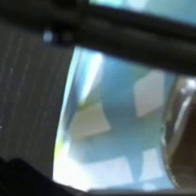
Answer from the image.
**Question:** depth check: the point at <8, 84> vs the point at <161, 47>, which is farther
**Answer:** the point at <8, 84>

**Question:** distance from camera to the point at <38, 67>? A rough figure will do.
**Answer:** 11 inches

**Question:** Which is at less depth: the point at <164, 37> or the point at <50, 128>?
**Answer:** the point at <164, 37>

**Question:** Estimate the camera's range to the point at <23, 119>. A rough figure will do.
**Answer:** 11 inches

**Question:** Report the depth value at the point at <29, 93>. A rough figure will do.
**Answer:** 11 inches

